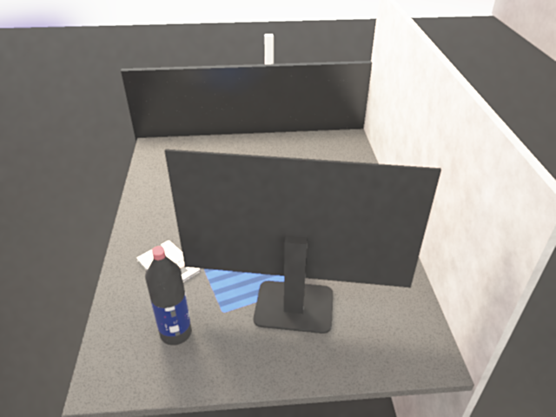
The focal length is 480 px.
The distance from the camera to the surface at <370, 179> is 1.08 m.
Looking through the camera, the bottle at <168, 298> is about 1.18 m away.
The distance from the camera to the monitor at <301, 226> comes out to 1.20 m.
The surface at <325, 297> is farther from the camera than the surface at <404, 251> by 0.21 m.
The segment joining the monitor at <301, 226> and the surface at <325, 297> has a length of 0.32 m.
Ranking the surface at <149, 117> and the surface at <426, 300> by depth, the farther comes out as the surface at <149, 117>.
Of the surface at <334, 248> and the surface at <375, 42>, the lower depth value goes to the surface at <334, 248>.
